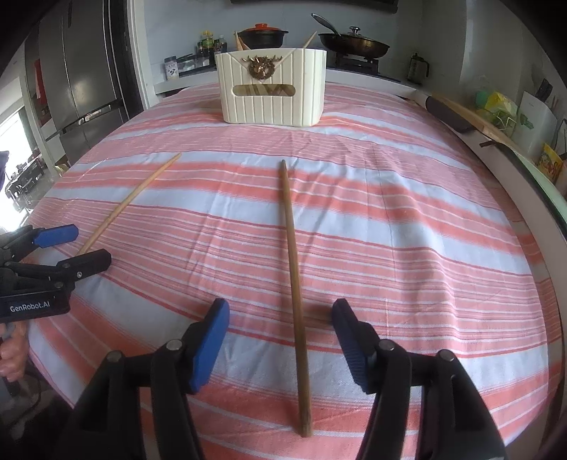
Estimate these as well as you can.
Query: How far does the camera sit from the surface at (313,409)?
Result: Somewhere near 8.2 centimetres.
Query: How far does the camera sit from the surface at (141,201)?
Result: Somewhere near 18.8 centimetres.
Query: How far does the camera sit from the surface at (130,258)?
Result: Somewhere near 14.2 centimetres.
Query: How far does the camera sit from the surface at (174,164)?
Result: Somewhere near 23.2 centimetres.
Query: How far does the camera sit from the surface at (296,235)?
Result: Somewhere near 15.7 centimetres.
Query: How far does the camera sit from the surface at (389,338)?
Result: Somewhere near 10.6 centimetres.
